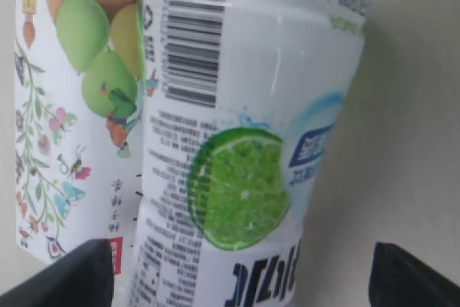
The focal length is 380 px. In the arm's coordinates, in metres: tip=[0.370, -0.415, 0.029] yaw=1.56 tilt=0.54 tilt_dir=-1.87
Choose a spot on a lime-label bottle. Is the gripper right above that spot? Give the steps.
Lime-label bottle: pixel (245, 191)
Where the gripper would land: (247, 268)
Offset right in the picture ~ 0.004 m
Offset up in the picture ~ 0.028 m
Picture right, in the arm's axes = (cos(yaw), sin(yaw)) = (cos(1.56), sin(1.56)) = (0.011, 1.000)
Picture up, in the arm's axes = (-sin(yaw), cos(yaw)) = (-1.000, 0.011)
Move = offset right * picture right + offset up * picture up = 0.004 * (0.011, 1.000) + 0.028 * (-1.000, 0.011) = (-0.028, 0.004) m
Goal = tip + move = (0.370, -0.415) + (-0.028, 0.004) = (0.342, -0.411) m
Length of the move = sqrt((-0.028)**2 + 0.004**2) = 0.028 m
Lined up (within 0.02 m)? 0.028 >= 0.02, so no
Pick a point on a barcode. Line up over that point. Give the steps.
Barcode: pixel (189, 54)
Where the gripper would land: (247, 268)
Offset right in the picture ~ -0.008 m
Offset up in the picture ~ 0.064 m
Picture right, in the arm's axes = (cos(yaw), sin(yaw)) = (cos(1.56), sin(1.56)) = (0.011, 1.000)
Picture up, in the arm's axes = (-sin(yaw), cos(yaw)) = (-1.000, 0.011)
Move = offset right * picture right + offset up * picture up = -0.008 * (0.011, 1.000) + 0.064 * (-1.000, 0.011) = (-0.064, -0.007) m
Goal = tip + move = (0.370, -0.415) + (-0.064, -0.007) = (0.306, -0.422) m
Length of the move = sqrt((-0.064)**2 + (-0.007)**2) = 0.064 m
Already lined up (within 0.02 m)? 0.064 >= 0.02, so no
